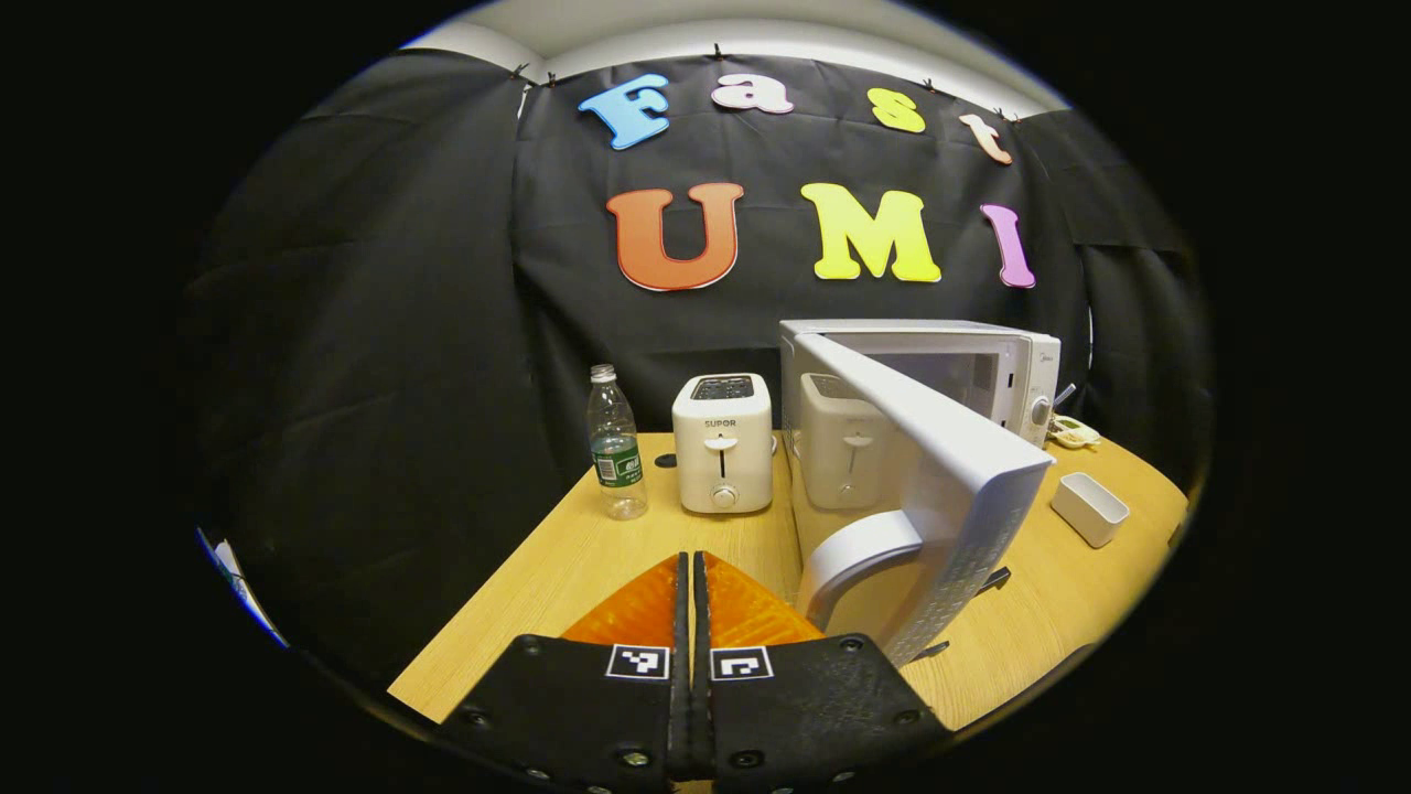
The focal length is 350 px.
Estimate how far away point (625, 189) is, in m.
0.666
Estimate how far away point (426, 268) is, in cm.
47.8
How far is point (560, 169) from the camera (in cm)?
62.5
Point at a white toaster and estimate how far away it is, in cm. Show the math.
Position in the image: (722, 431)
Opposite edges: (675, 445), (771, 441)
Size in pixels = √((771 - 675)² + (445 - 441)²) = 96 px
True size ≈ 11.2 cm
Depth = focal length · true size / size in pixels = 350 · 11.2 / 96 = 40.8 cm
